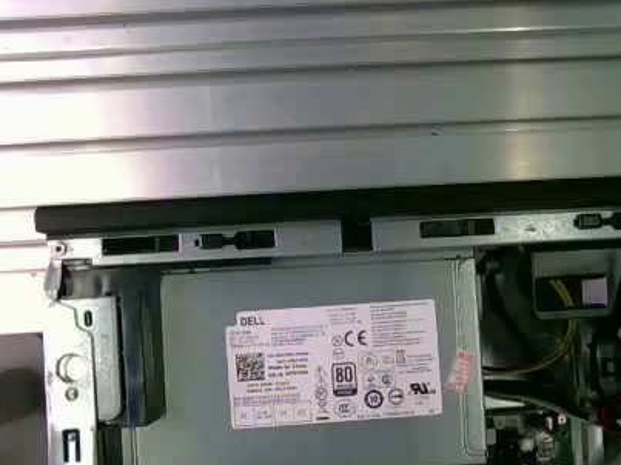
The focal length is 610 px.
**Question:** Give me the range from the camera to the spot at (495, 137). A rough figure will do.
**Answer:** 39 cm, roughly.

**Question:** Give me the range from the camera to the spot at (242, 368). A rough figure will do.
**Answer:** 22 cm, roughly.

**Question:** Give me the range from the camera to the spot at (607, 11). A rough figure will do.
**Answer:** 40 cm, roughly.

